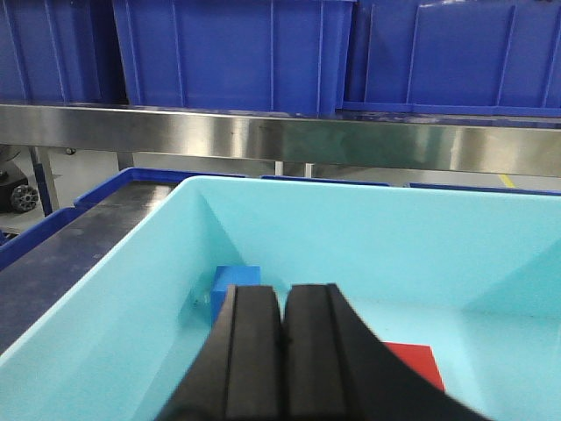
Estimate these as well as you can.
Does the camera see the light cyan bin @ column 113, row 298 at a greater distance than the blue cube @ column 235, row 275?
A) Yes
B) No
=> B
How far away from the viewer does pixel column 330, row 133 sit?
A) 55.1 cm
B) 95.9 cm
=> A
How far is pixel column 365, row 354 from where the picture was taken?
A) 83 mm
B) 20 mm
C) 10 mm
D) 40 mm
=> A
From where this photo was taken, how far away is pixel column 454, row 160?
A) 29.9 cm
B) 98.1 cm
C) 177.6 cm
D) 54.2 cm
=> D
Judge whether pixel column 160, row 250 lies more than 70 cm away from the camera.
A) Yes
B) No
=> B
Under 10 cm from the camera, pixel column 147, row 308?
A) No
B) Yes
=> A
